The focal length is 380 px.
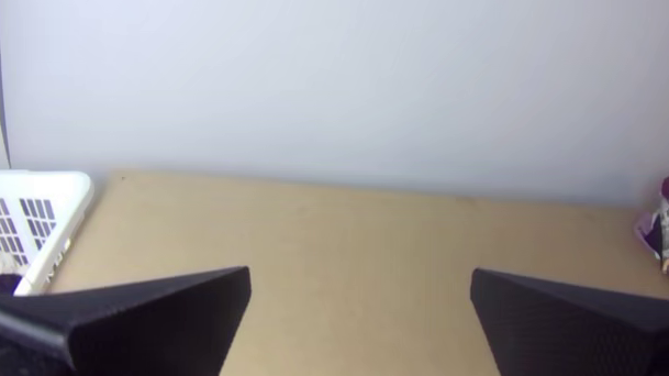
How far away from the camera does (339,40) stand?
60.2 cm

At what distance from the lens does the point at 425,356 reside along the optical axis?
0.363 m

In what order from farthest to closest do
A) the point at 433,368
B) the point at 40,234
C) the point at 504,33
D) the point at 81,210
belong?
1. the point at 504,33
2. the point at 40,234
3. the point at 81,210
4. the point at 433,368

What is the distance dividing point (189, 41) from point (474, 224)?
0.569 metres

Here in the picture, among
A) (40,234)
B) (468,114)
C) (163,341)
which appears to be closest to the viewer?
(163,341)

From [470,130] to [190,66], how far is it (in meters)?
0.543

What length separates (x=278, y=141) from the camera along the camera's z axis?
2.269ft

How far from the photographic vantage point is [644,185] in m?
0.871

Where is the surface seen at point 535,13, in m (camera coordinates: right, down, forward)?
(0.377, -0.332, 0.591)

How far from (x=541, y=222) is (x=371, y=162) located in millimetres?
348

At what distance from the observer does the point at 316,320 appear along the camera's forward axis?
386 mm

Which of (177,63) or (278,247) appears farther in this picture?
(177,63)

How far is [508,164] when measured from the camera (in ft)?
2.524

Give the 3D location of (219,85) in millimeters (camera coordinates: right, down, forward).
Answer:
(-203, -178, 624)

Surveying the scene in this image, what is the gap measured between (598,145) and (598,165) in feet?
0.210

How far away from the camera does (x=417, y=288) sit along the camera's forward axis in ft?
1.475

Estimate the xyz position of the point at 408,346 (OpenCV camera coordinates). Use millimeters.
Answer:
(76, 168, 371)

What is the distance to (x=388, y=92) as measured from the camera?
0.661 meters

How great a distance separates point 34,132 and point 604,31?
4.088 ft

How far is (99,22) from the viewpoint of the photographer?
535mm

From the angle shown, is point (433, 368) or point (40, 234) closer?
point (433, 368)

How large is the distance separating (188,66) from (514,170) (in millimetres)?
703

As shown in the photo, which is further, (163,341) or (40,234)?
(40,234)
